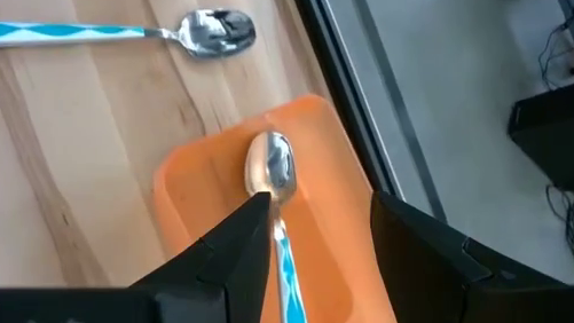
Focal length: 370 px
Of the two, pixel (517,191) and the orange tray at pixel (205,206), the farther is pixel (517,191).
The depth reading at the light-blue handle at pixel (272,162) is 27 centimetres.
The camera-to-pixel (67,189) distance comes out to 22 centimetres.
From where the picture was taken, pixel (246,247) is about 7 centimetres away.
